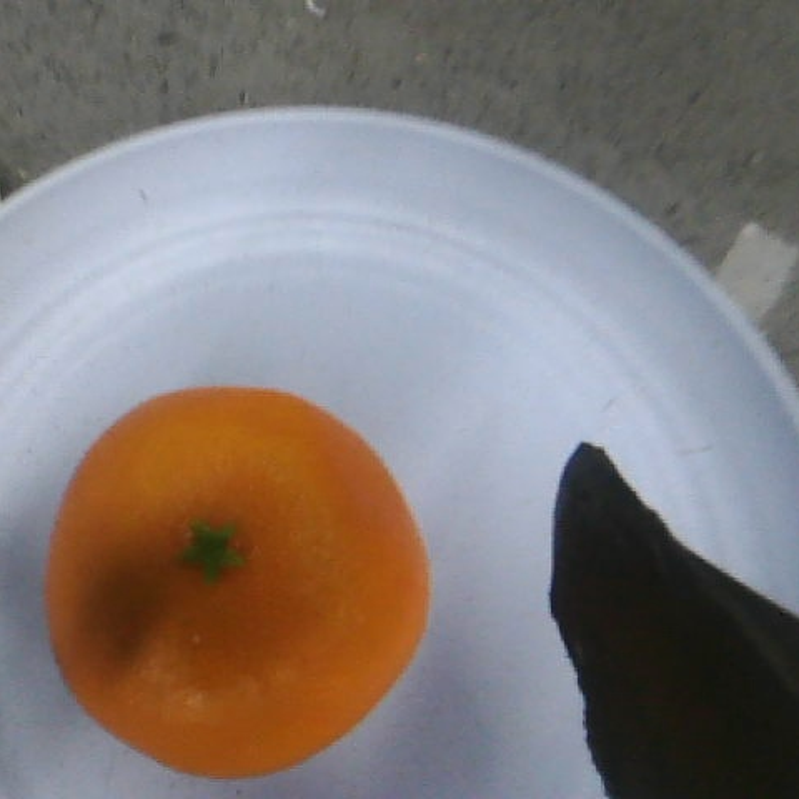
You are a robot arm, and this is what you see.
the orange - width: 6.8cm
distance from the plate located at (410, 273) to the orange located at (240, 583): 11.4cm
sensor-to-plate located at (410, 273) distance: 22.2cm
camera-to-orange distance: 13.4cm
